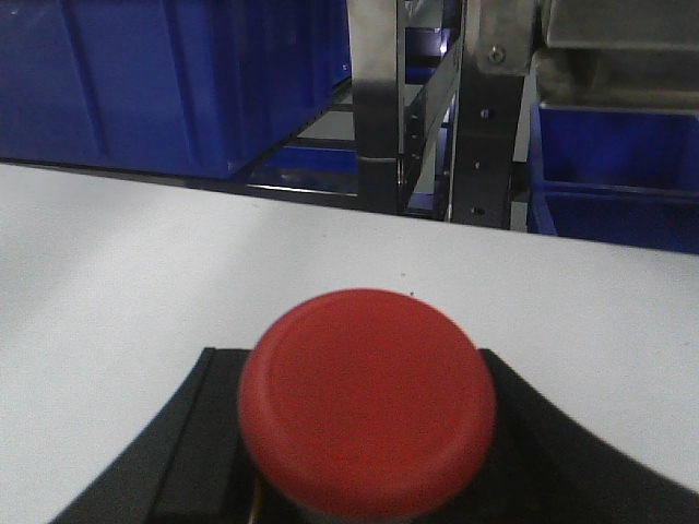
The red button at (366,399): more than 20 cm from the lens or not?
No
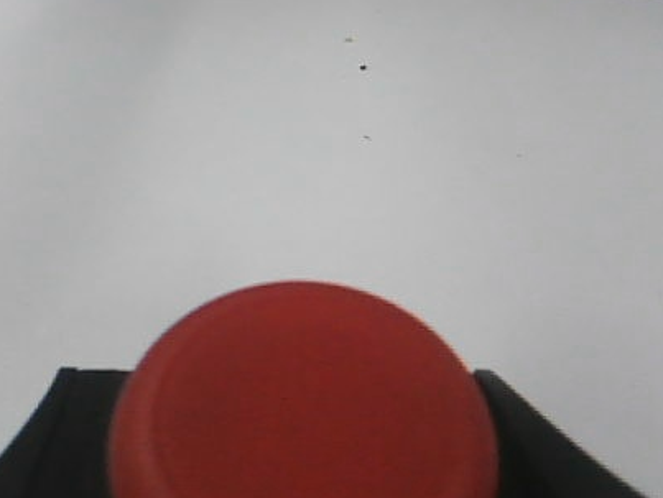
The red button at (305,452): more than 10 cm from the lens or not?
No
